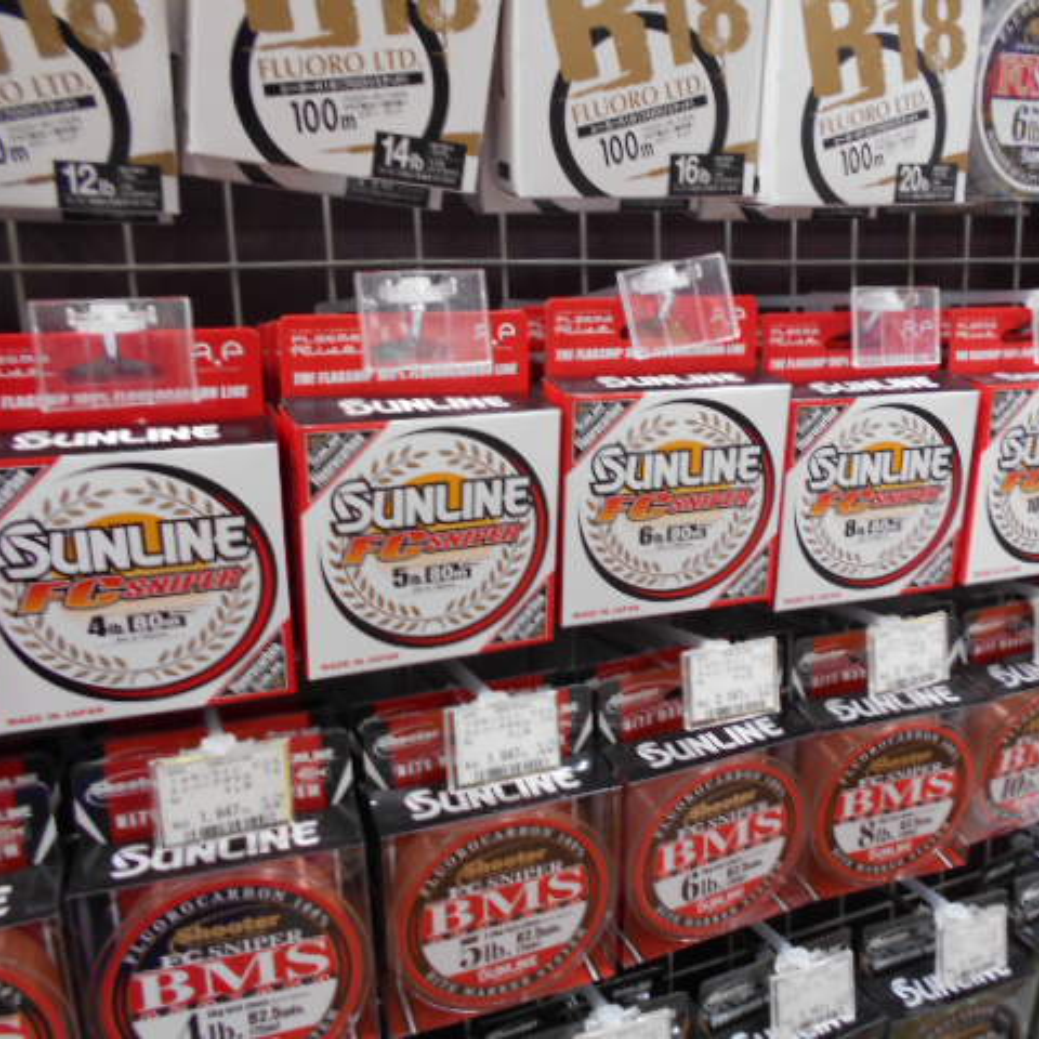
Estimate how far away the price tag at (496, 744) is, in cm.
40.8
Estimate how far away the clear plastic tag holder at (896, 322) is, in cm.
45.4
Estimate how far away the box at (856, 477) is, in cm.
47.8
